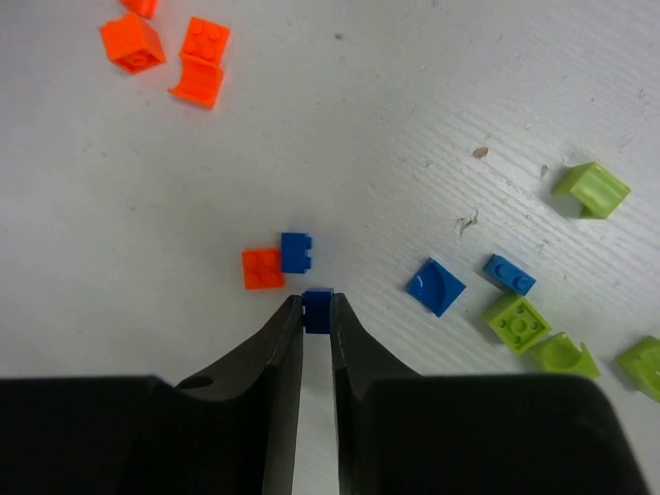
(1) To pick up the orange brick at <262, 263>, how wide is it across? (Unit: cm)
Solution: 1.5cm
(2) To pick up the small blue plastic brick at <434, 286>, how wide is it across? (Unit: cm)
Solution: 1.7cm
(3) From the small blue plastic brick at <434, 286>, how far is the orange-red lego at <131, 43>? (Unit: cm)
Solution: 14.5cm
